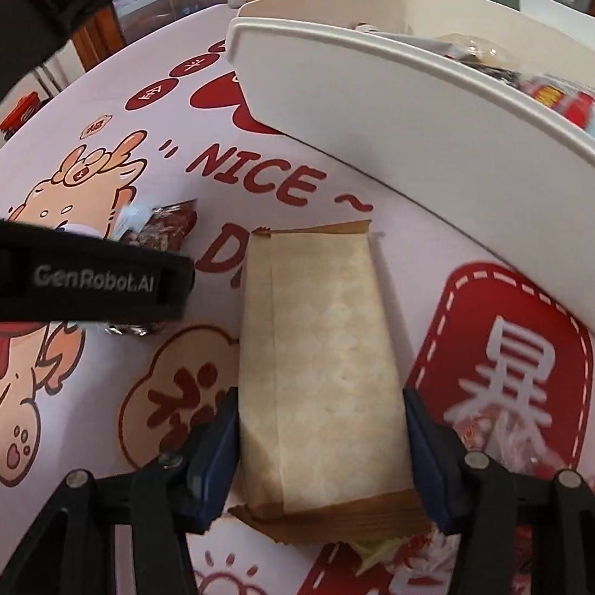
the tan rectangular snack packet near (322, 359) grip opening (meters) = 0.053
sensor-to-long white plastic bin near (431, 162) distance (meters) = 0.133
